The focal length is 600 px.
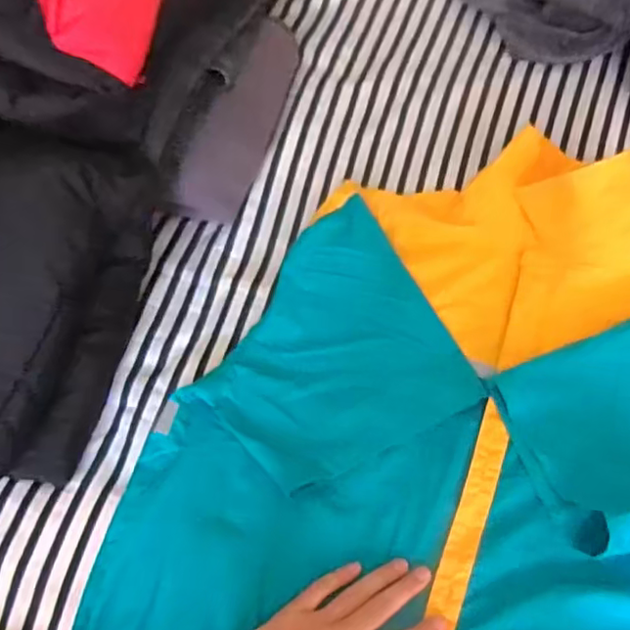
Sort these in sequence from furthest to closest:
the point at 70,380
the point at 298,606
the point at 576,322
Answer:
the point at 576,322 → the point at 70,380 → the point at 298,606

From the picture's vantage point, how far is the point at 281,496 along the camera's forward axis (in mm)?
491

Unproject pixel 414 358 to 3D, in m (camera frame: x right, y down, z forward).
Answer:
(0.095, 0.045, 0.559)

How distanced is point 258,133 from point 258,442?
352 millimetres

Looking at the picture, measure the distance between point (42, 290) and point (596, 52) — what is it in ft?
2.031

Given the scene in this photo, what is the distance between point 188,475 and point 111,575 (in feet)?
0.327

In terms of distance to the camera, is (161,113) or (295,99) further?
(295,99)

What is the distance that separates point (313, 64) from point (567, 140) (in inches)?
11.59

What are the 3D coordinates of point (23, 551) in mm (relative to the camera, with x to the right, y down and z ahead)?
(-237, 198, 492)

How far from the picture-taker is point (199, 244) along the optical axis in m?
0.655

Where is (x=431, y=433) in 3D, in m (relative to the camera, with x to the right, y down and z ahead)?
(0.106, 0.108, 0.517)

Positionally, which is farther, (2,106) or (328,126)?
(328,126)

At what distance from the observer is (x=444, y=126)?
0.690 meters

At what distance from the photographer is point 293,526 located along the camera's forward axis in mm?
485

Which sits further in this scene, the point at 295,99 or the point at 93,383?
the point at 295,99

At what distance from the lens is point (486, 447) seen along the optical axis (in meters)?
0.505

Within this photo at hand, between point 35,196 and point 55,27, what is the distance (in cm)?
11.8

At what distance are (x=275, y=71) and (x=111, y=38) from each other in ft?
0.781

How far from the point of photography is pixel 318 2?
78.9cm

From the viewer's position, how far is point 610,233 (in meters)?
0.575

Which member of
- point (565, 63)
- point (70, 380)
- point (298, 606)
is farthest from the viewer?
point (565, 63)

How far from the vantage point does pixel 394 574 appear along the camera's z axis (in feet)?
1.520

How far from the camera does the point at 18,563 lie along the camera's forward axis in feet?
1.600
